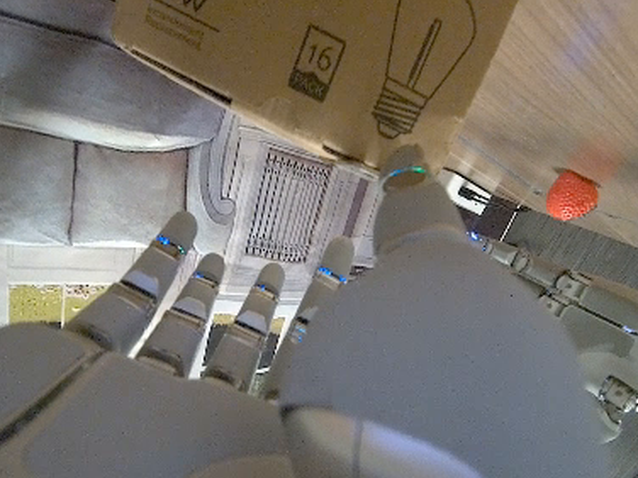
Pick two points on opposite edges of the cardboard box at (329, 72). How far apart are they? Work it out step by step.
True span ~ 13.3 cm
Edge pixels: (163, 72), (484, 72)
Span in the image = 484 - 163 = 321 px
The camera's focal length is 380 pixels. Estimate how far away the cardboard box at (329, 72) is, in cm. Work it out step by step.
Distance from the camera = focal length * true span / span in the image = 380 * 13.3 / 321 = 15.7 cm
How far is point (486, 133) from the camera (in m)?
0.389
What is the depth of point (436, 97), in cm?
15.5
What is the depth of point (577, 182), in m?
0.374
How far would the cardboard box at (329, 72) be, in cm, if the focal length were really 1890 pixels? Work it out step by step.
Distance from the camera = focal length * true span / span in the image = 1890 * 13.3 / 321 = 78.3 cm
